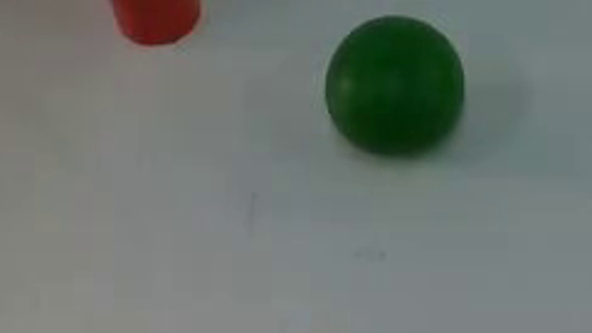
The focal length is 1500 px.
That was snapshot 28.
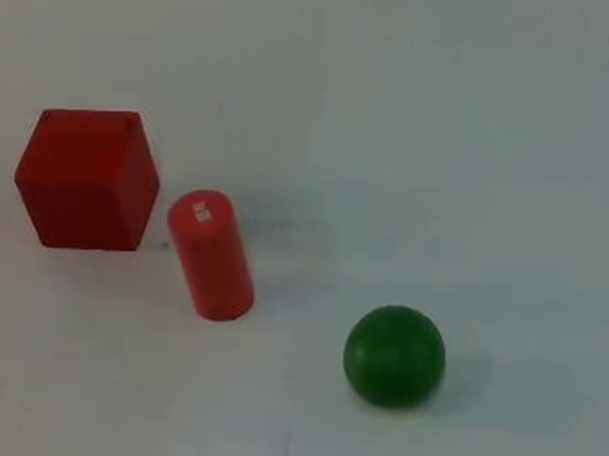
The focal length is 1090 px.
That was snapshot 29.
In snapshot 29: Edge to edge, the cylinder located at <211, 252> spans 1 inch.
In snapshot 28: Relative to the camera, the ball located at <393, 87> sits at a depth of 18 inches.
